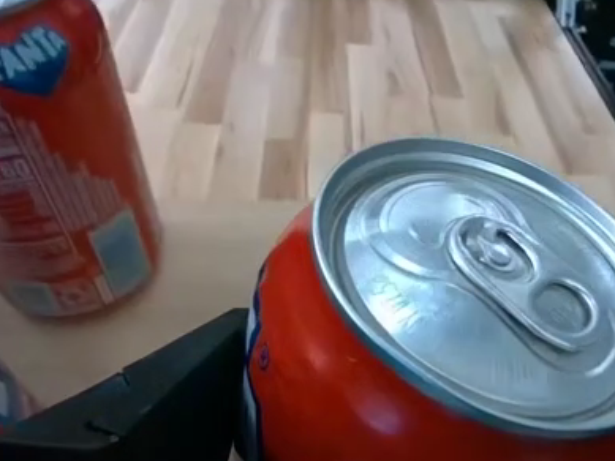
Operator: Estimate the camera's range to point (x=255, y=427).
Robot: 3.2 inches
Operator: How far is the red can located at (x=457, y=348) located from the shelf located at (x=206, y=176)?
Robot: 17.1 inches
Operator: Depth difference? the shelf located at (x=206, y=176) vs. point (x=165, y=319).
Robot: 10.5 inches
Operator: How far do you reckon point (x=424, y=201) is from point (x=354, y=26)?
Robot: 25.5 inches
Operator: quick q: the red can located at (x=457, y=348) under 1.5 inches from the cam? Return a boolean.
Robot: False
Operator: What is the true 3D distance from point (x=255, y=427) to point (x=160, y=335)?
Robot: 5.5 inches
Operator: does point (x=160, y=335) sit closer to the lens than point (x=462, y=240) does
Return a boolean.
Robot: False
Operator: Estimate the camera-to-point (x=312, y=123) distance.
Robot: 21.3 inches
